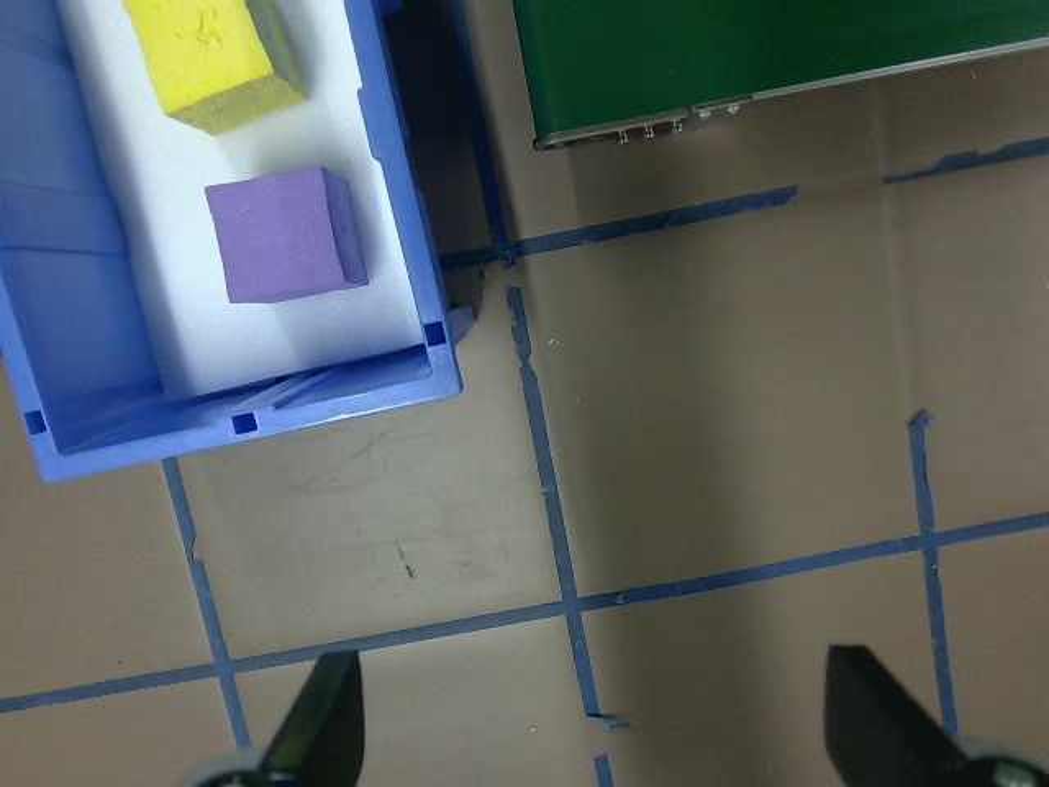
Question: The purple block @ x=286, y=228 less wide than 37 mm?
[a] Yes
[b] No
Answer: [b] No

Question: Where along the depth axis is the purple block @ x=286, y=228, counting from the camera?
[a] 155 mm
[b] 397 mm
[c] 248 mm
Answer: [b] 397 mm

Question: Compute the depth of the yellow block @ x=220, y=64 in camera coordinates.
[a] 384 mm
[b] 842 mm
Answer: [a] 384 mm

